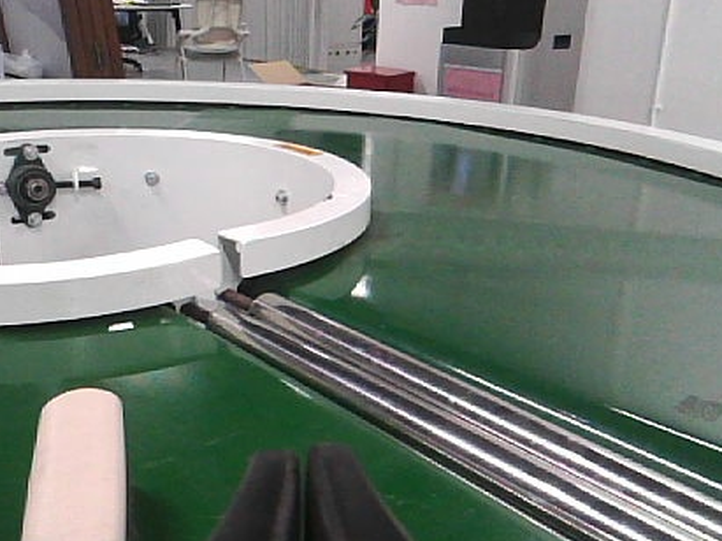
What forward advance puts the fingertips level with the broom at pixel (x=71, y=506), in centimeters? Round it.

17

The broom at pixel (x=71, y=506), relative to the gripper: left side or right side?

left

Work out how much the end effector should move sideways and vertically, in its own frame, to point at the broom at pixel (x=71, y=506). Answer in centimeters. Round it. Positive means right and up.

-8, -12

